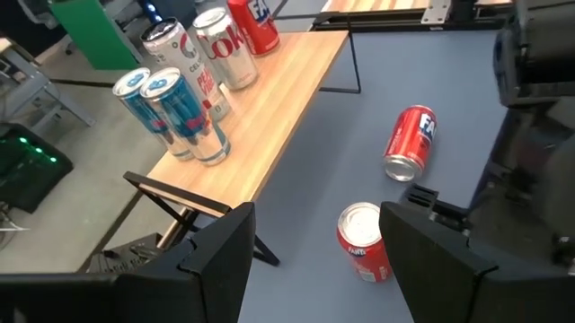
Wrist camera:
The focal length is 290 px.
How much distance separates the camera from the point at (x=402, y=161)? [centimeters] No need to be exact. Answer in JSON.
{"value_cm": 43}

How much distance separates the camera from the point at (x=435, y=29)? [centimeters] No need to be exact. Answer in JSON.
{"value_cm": 66}

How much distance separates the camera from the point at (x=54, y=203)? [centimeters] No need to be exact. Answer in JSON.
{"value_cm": 167}

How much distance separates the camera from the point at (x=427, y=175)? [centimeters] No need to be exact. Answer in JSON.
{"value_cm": 46}

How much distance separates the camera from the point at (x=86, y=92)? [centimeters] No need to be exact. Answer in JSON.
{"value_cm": 237}

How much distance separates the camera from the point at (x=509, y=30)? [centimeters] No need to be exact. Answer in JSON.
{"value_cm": 21}

